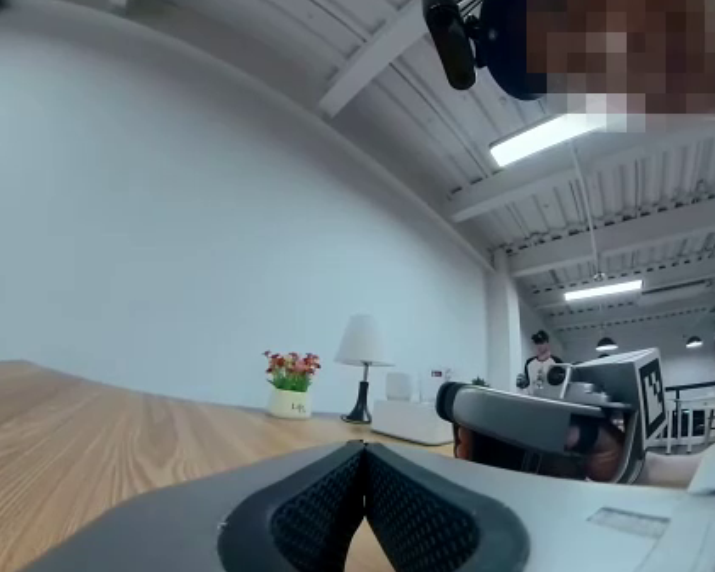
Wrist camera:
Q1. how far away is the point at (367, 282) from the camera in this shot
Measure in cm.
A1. 181.4 centimeters.

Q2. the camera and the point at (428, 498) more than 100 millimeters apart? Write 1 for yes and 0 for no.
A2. 0

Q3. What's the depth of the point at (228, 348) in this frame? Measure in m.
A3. 1.143 meters.

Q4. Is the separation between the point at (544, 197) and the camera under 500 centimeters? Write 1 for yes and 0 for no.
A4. 1

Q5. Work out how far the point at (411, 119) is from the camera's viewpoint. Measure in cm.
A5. Close to 200.3 centimeters.

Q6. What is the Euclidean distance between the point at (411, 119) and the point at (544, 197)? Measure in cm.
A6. I'd say 169.5 centimeters.

